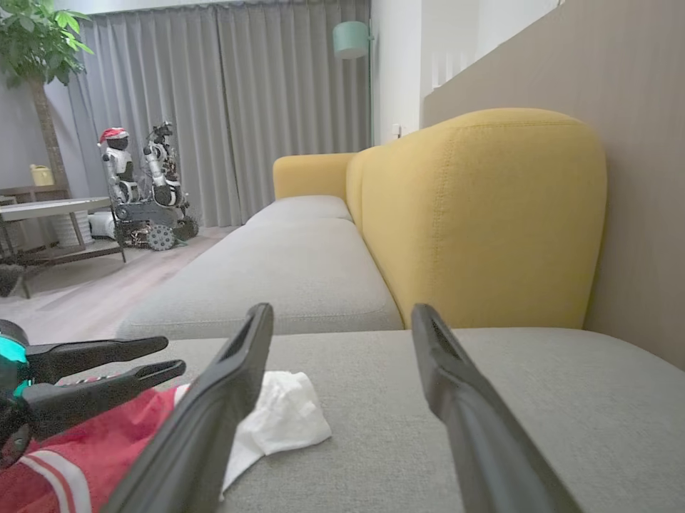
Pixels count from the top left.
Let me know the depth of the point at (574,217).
568 millimeters, roughly.
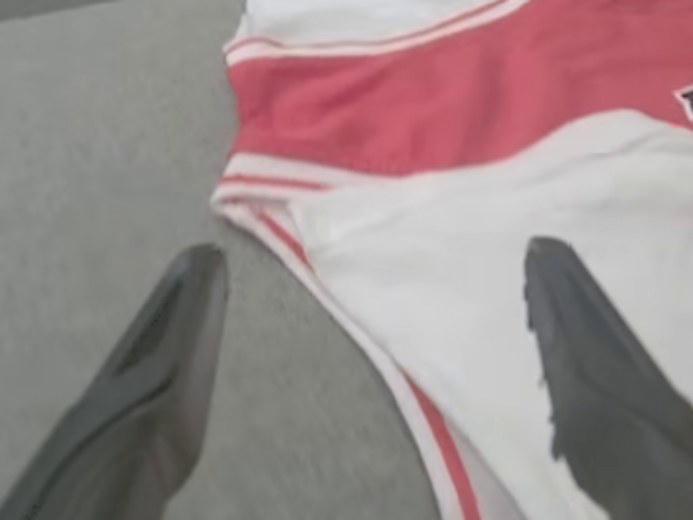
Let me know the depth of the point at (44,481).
73 millimeters, roughly.
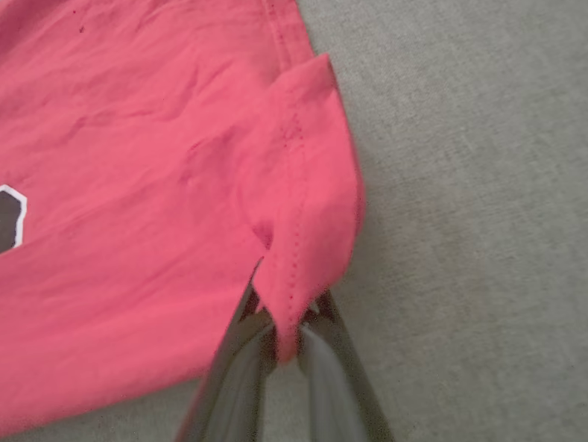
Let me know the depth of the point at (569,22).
162 millimeters, roughly.
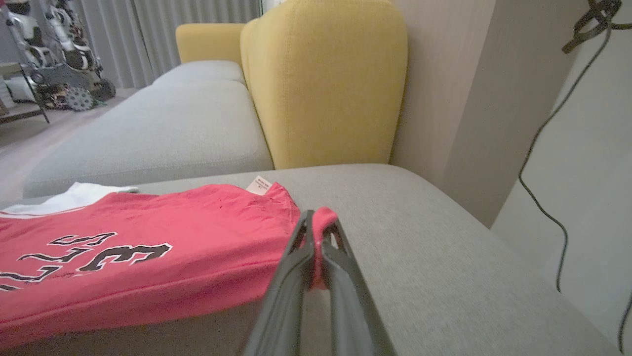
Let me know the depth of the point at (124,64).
2831 millimeters, roughly.
